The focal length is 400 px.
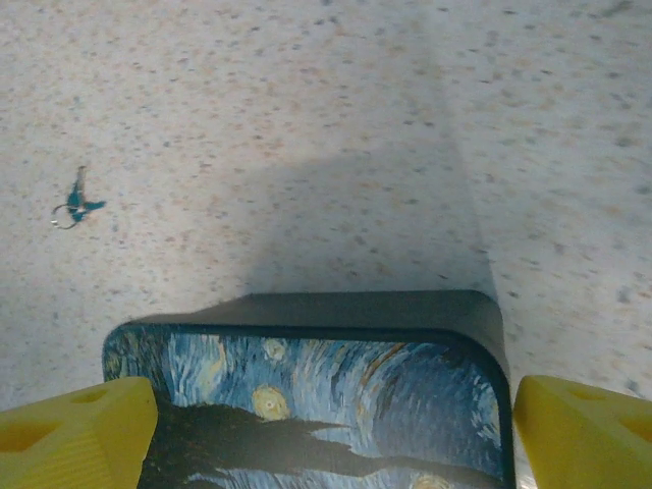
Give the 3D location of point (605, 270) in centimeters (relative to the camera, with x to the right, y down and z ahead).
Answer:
(9.7, 0.8, 13.8)

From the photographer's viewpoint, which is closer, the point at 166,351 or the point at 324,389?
the point at 324,389

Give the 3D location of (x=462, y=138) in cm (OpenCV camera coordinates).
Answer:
(5.2, -4.3, 15.4)

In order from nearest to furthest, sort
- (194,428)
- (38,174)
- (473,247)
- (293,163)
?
1. (194,428)
2. (473,247)
3. (293,163)
4. (38,174)

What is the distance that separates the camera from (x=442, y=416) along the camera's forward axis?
9.0cm

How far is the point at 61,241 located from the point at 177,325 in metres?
0.190

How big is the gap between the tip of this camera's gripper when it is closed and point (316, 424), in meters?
0.016

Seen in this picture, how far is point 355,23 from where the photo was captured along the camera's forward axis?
0.169 m

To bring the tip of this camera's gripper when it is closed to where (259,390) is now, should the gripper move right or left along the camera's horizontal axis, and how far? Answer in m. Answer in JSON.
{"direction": "left", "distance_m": 0.020}

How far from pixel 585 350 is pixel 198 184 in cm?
18.8

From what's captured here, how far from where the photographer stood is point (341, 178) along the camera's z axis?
17.6 centimetres

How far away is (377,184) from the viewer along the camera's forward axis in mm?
170

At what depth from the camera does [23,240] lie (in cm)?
27.6

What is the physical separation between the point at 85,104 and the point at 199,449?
220 mm

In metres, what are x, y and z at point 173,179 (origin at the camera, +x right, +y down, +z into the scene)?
(-0.083, -0.037, 0.216)

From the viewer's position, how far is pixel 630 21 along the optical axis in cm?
13.1

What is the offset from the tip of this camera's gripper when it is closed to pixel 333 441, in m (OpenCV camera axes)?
(0.000, 0.015, 0.009)

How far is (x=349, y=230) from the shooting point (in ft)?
0.578

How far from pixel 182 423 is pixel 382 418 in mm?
65

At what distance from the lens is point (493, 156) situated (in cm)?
15.0

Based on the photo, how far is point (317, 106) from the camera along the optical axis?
0.585ft

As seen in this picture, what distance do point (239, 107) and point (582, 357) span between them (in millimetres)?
181

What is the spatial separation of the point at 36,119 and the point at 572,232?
1.033 ft

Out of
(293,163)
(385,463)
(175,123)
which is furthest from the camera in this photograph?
(175,123)

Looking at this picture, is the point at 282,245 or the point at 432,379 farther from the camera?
the point at 282,245

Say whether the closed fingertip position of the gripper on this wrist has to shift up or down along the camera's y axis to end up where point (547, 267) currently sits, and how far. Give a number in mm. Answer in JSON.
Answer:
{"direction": "up", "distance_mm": 28}

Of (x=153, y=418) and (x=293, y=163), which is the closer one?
(x=153, y=418)
